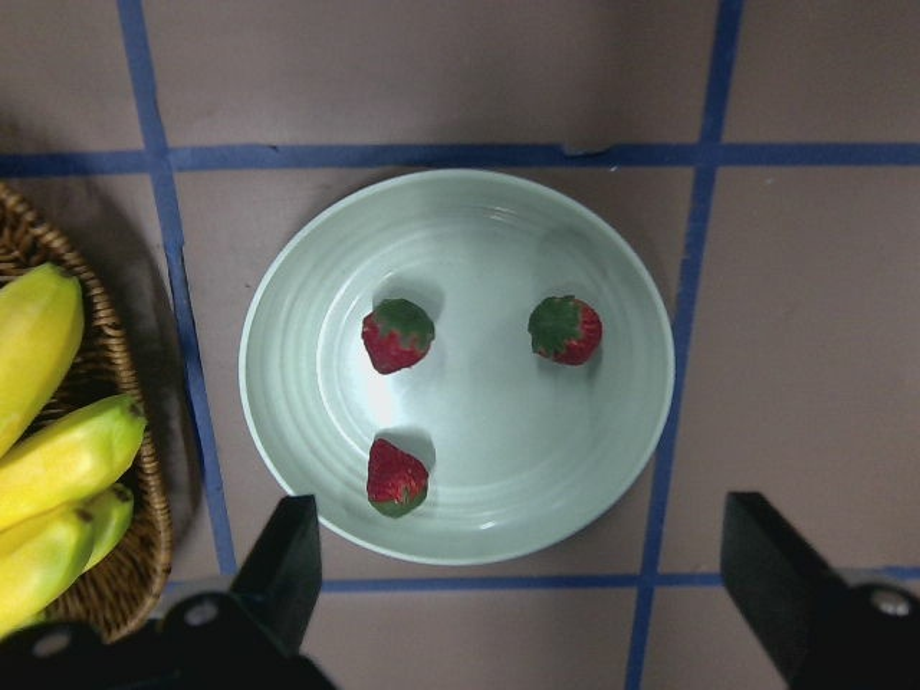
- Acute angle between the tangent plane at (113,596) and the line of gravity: 50°
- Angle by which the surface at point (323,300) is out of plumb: 71°
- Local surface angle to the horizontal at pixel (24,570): 12°
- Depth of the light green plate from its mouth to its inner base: 21 millimeters
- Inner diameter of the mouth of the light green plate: 192 millimeters
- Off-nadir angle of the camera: 23°
